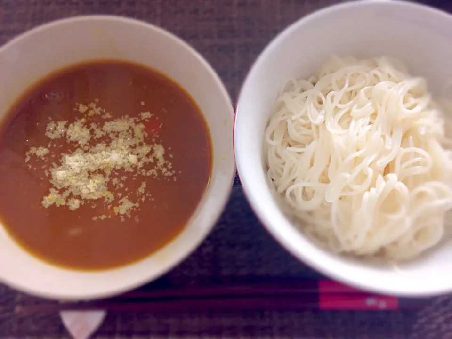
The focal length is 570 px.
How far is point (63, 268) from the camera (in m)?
0.304
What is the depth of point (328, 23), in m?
0.287
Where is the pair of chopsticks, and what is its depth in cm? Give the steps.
Location: (241, 300)
Endpoints: (18, 305), (428, 300)
Apparent size = √((428 - 18)² + (305 - 300)²) = 410 px
Actual size ≈ 22.0 cm
Distance = focal length × actual size / apparent size = 570 × 22.0 / 410 = 30.6 cm
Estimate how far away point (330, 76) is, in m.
0.300
